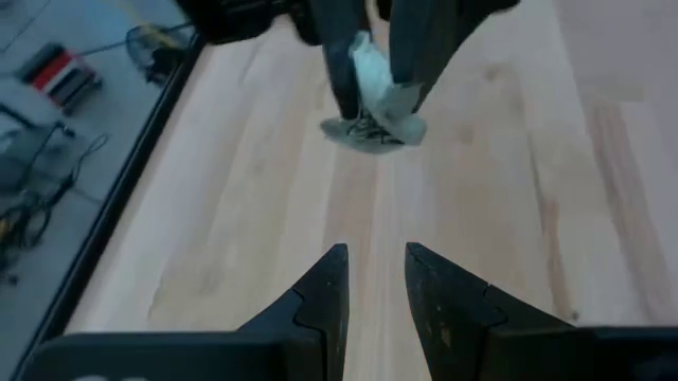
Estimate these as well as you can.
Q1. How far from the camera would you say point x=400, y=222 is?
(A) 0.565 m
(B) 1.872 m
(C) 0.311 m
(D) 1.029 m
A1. (C)

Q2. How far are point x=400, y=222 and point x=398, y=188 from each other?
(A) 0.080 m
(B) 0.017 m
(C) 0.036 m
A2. (C)

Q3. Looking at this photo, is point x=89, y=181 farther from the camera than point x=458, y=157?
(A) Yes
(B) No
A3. (A)

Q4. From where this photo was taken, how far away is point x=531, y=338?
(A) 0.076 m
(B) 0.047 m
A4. (B)

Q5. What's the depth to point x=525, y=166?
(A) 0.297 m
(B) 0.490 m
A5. (A)

